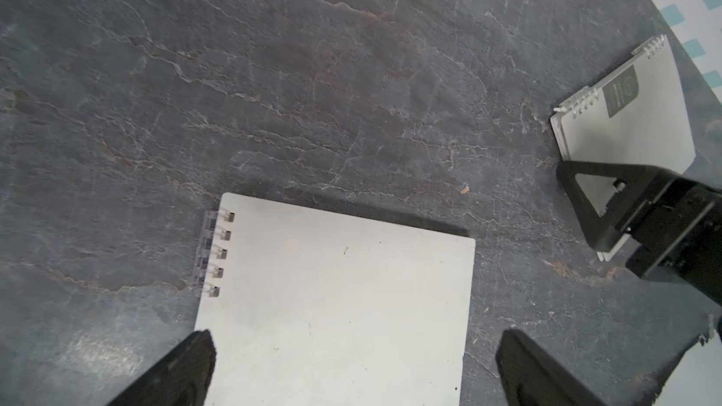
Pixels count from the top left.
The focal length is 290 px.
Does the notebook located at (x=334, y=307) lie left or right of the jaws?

Left

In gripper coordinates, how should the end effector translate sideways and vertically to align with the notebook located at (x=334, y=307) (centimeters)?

Left: 1.1 cm / down: 5.9 cm

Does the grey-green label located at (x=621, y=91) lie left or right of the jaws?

Right

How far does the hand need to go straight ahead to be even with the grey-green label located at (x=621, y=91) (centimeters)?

Around 25.6 cm

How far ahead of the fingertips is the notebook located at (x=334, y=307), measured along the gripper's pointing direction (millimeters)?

Around 70 mm

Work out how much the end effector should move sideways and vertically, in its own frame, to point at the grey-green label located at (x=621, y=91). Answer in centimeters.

Right: 28.7 cm / up: 3.3 cm

